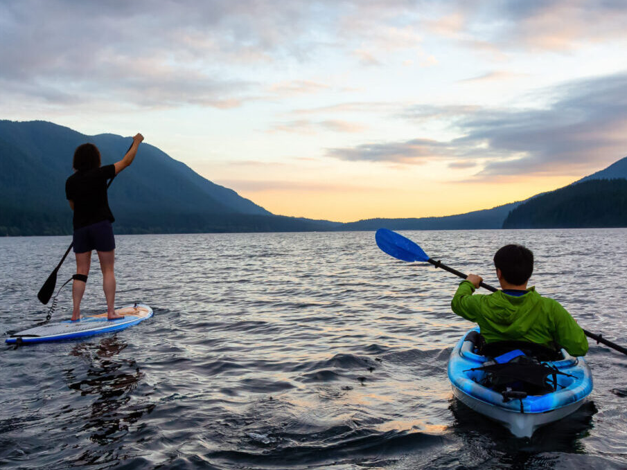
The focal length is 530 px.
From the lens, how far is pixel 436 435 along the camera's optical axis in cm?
558

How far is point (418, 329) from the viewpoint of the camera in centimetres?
1201

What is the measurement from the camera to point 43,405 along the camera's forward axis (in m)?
6.24

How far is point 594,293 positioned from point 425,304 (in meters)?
6.79

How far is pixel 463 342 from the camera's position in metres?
7.47

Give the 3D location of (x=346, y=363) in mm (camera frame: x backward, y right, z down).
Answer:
(-8787, 535, 2134)

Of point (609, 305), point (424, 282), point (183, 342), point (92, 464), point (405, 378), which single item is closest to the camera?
point (92, 464)

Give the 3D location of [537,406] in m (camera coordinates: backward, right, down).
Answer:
(-5.29, 2.17, 1.68)

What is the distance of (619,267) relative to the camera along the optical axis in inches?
1224

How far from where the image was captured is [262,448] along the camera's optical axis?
5077 millimetres

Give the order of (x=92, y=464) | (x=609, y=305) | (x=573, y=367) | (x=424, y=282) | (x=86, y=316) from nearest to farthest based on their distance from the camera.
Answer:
(x=92, y=464) → (x=573, y=367) → (x=86, y=316) → (x=609, y=305) → (x=424, y=282)

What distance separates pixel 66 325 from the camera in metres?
10.6

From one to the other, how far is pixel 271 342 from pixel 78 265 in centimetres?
422

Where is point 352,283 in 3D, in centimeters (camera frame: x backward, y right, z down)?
(-2378, 169, 219)

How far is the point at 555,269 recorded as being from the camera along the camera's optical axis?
1178 inches

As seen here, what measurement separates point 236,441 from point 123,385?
8.98 ft

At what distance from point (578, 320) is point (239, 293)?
1094 centimetres

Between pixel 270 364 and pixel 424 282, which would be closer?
pixel 270 364

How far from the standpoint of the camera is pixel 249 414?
6096mm

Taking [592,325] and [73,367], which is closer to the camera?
[73,367]

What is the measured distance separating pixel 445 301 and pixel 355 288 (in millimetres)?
4912

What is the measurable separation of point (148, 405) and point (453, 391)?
3.88m

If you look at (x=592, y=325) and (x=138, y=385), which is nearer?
(x=138, y=385)
